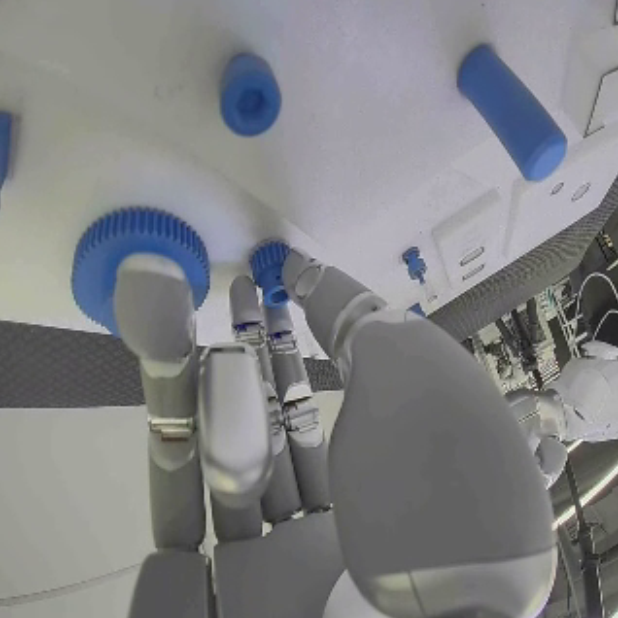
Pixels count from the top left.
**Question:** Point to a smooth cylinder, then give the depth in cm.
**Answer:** x=512, y=107, 5.4 centimeters

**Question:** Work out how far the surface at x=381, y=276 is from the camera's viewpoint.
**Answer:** roughly 20.1 centimeters

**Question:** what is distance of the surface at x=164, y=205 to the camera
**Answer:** roughly 9.5 centimeters

